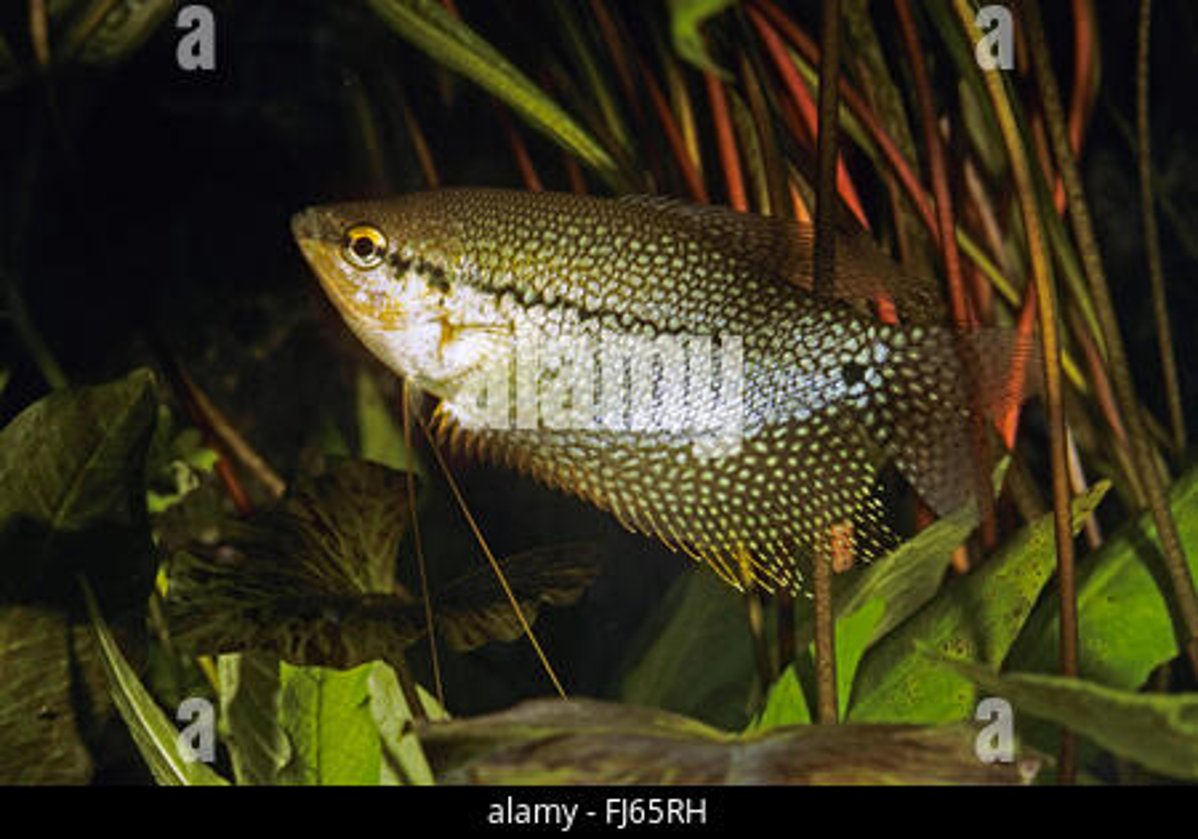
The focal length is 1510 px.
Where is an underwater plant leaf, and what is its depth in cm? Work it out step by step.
Pixel: (690, 747)
Opposite edges: (424, 741), (1015, 768)
Size in pixels = √((1015 − 424)² + (768 − 741)²) = 592 px
Actual size ≈ 8.0 cm
Depth = focal length × actual size ÷ size in pixels = 1510 × 8.0 ÷ 592 = 20.4 cm
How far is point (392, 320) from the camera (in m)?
0.23
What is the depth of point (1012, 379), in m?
0.23
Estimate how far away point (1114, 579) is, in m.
0.26
